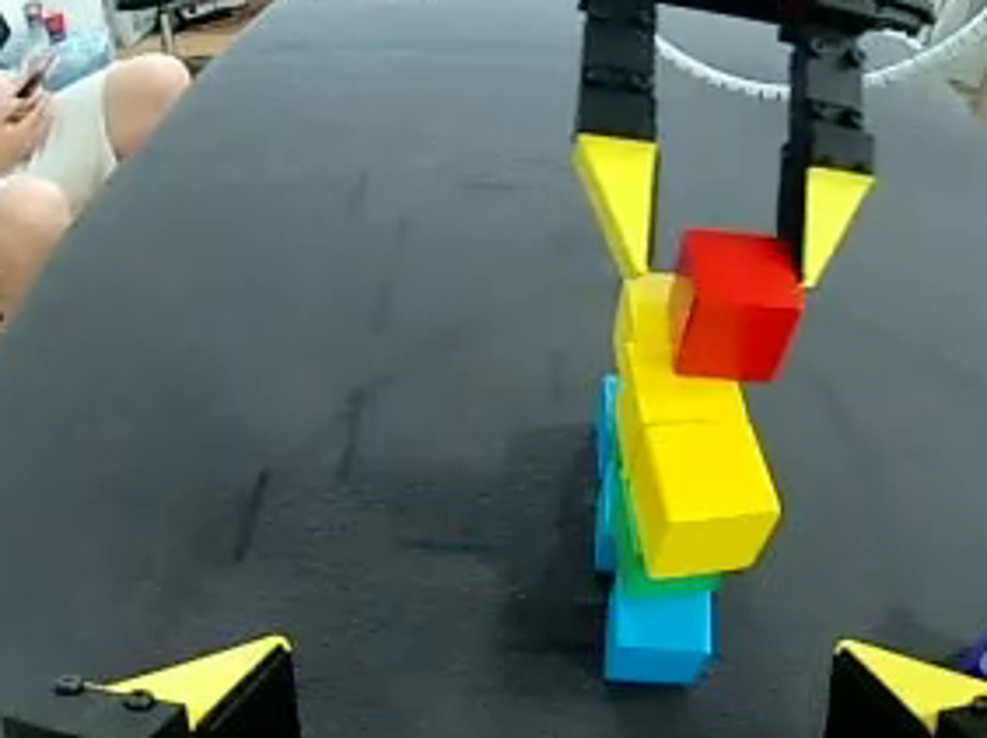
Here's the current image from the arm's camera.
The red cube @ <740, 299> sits 7 inches from the camera.
